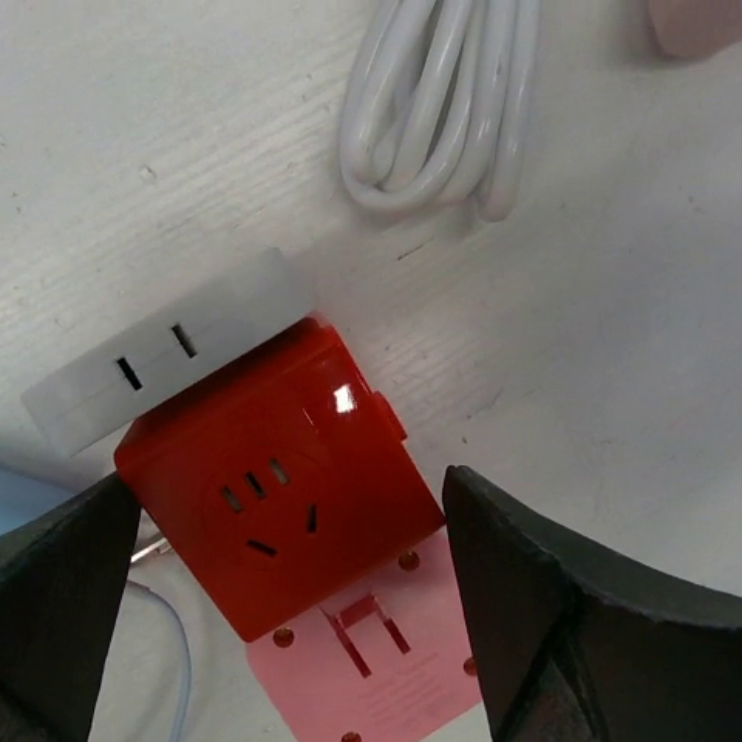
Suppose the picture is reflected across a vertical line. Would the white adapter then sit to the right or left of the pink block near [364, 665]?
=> right
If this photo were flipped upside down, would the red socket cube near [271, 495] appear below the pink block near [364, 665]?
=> yes
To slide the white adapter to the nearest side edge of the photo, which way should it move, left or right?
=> left
